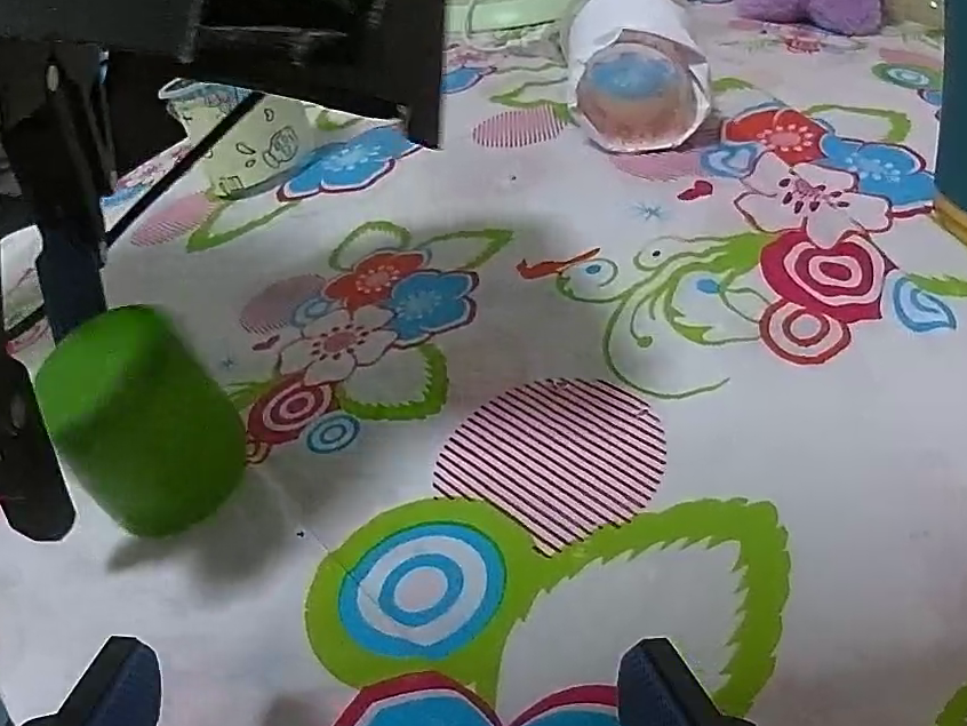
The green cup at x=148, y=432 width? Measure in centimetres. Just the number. 4.4
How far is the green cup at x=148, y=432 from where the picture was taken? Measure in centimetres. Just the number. 17.2
